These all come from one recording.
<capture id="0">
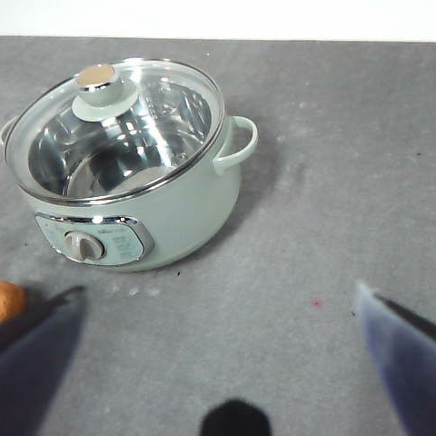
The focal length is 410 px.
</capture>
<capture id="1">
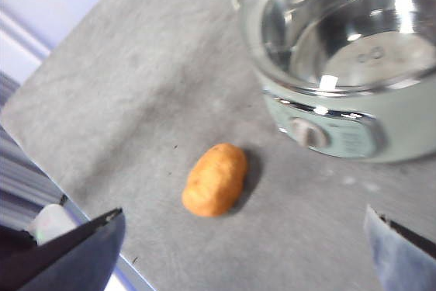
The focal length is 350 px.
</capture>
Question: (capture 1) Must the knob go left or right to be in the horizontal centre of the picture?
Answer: Left

